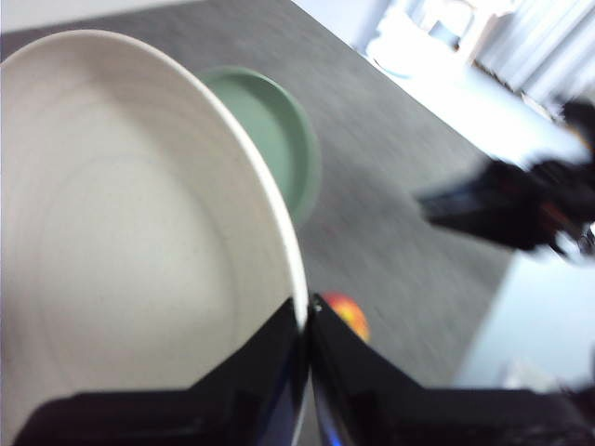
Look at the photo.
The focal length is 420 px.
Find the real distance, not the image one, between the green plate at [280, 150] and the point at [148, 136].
~31.0 centimetres
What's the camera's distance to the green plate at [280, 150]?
~46.7 centimetres
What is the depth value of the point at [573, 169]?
~31.4 centimetres
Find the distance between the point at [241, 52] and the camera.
~79.9 centimetres
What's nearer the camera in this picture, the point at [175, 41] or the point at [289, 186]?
The point at [289, 186]
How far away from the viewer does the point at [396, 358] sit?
~52.2 centimetres
